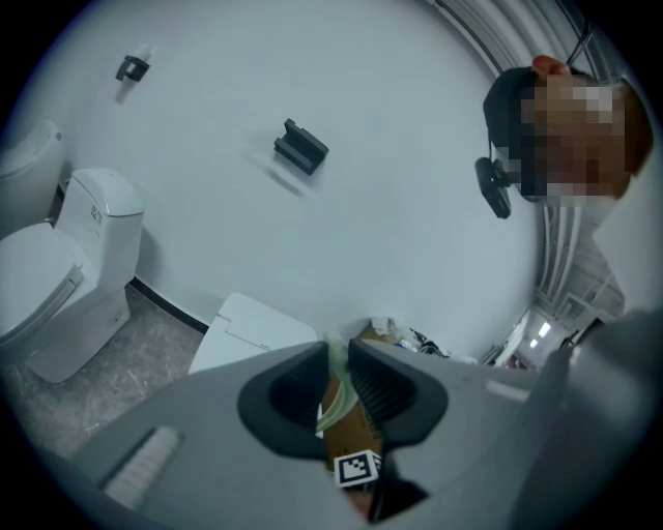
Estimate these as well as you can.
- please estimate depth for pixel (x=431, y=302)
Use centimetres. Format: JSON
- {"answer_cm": 91.9}
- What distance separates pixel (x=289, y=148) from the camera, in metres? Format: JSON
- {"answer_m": 0.422}
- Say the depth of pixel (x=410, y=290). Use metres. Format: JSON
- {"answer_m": 0.840}
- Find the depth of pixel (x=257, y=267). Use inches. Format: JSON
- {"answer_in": 25.5}
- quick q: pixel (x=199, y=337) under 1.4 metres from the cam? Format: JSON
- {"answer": true}
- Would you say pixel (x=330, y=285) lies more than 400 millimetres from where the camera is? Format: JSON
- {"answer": true}
